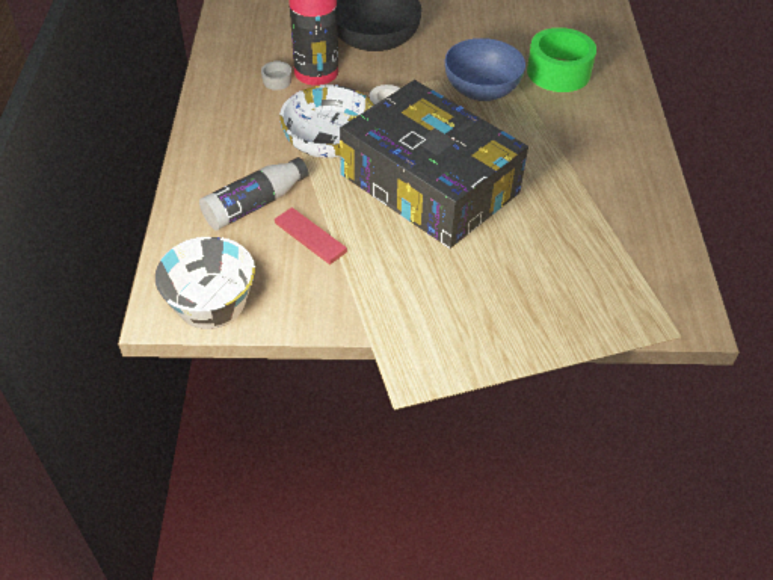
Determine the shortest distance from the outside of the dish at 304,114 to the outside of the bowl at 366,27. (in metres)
0.108
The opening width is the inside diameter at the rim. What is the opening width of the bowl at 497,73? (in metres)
0.115
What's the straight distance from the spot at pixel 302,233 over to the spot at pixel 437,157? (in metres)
0.196
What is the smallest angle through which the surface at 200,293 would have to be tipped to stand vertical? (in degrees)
90
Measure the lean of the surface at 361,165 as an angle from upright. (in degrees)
0
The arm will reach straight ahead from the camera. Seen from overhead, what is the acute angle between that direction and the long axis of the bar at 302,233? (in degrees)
47
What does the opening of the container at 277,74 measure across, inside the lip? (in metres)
0.039
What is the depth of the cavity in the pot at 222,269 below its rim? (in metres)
0.049
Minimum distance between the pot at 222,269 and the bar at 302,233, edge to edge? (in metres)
0.094
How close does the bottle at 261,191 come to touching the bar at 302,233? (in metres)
0.021
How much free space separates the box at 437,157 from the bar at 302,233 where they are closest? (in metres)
0.095
